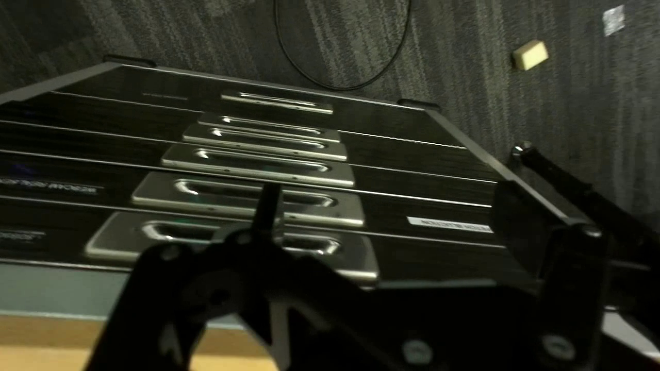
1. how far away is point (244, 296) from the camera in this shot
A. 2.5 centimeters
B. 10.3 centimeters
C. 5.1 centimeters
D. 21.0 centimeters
B.
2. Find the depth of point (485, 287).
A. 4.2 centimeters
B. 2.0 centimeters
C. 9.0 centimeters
C.
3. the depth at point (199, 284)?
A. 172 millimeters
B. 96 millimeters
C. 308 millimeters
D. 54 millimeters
B.
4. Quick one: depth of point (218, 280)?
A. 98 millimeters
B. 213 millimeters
A.
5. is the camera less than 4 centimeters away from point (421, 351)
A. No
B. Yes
A.
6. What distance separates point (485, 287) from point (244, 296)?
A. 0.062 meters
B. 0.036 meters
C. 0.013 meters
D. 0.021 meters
A.
